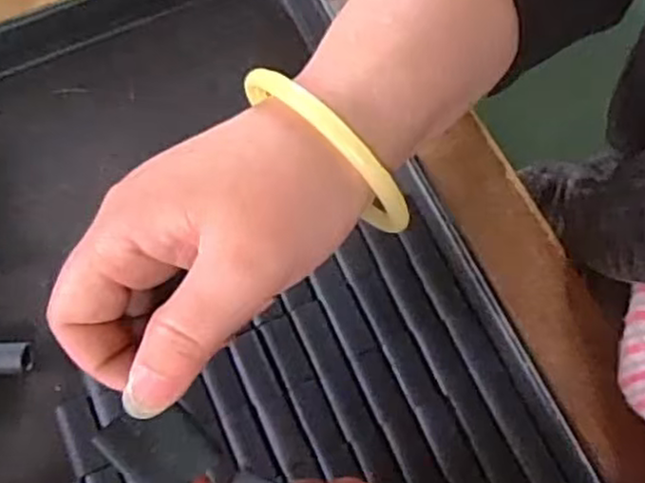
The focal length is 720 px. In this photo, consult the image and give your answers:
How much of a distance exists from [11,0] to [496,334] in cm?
32.3

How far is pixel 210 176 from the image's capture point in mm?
208

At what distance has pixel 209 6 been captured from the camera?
404 millimetres

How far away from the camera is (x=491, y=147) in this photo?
1.260 feet

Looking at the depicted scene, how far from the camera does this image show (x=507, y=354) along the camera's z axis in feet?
1.036

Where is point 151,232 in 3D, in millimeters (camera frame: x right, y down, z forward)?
(-50, -2, 212)

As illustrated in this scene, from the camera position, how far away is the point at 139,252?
216 millimetres

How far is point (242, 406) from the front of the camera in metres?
0.310

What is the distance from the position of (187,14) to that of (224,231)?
238 mm

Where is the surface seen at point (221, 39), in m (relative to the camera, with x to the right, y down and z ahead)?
(-0.056, -0.112, 0.401)

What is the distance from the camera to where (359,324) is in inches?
12.70

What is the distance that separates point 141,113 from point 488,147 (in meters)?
0.186

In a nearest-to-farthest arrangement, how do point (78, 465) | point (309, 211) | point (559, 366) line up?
point (309, 211), point (78, 465), point (559, 366)

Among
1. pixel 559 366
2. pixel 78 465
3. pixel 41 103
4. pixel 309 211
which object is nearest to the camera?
pixel 309 211

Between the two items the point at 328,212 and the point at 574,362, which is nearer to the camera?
the point at 328,212

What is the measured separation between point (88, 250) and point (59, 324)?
25mm

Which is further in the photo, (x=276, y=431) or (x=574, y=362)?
(x=574, y=362)

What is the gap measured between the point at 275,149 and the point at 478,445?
0.166 meters

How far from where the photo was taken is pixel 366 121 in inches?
8.54

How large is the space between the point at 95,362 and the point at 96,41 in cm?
23.4

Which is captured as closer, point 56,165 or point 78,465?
point 78,465

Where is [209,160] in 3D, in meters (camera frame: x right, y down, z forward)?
(-0.033, -0.023, 0.211)

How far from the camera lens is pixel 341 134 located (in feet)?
0.702
